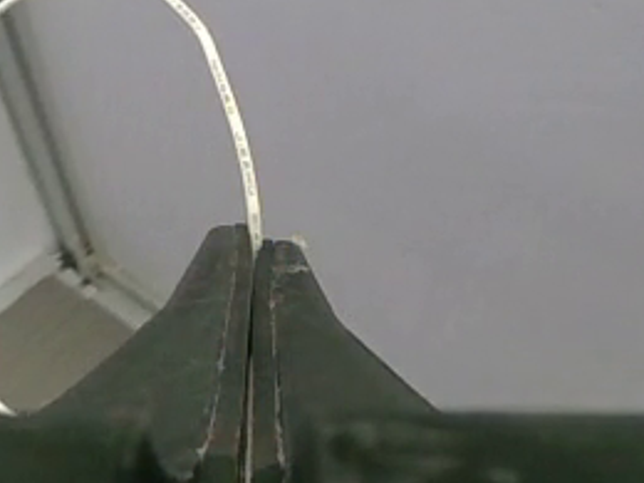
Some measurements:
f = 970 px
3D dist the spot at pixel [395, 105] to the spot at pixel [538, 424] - 43.0 cm
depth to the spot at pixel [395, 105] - 45.9 cm
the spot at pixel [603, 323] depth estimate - 45.6 cm
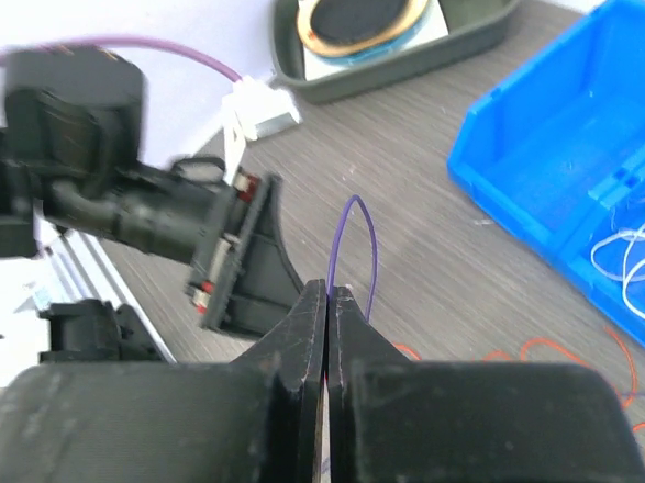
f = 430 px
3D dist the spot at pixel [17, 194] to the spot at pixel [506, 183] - 46.0 cm
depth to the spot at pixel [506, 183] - 49.2 cm
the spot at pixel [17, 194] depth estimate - 25.6 cm
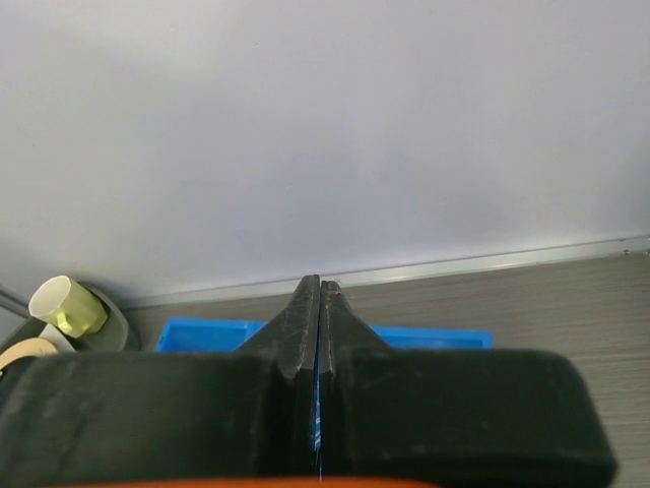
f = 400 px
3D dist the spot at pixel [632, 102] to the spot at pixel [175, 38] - 47.5 cm
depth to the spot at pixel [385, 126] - 45.5 cm
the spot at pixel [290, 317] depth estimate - 10.4 cm
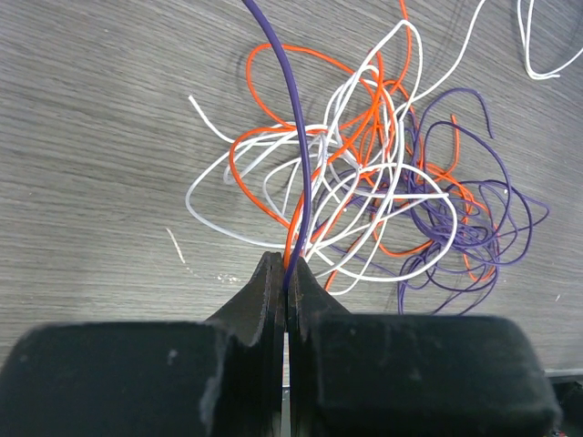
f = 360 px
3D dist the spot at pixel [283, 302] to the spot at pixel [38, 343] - 6.6 cm
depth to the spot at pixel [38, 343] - 3.3 cm
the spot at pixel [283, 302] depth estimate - 9.4 cm
